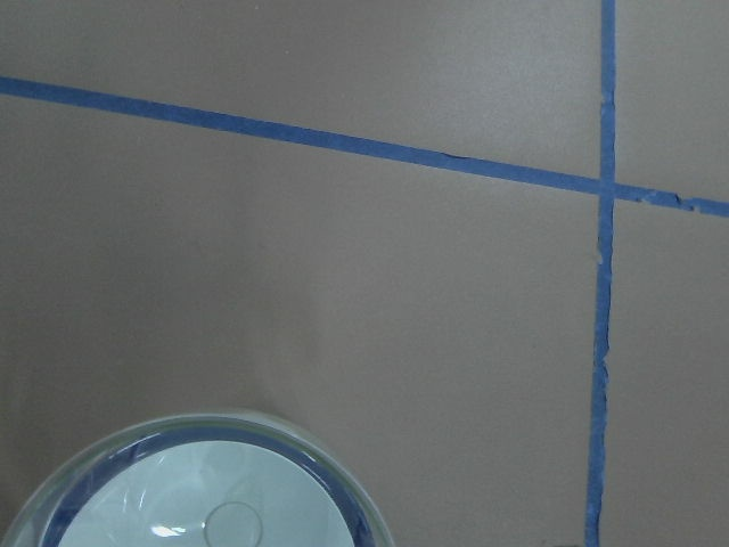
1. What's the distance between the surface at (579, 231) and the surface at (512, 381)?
around 9.8 centimeters
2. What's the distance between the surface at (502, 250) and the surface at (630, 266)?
around 7.9 centimeters
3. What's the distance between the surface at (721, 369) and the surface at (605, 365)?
around 7.4 centimeters
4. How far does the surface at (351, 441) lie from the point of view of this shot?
around 27.8 centimeters
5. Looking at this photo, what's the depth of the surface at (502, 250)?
around 30.6 centimeters
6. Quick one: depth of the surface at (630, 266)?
around 31.5 centimeters
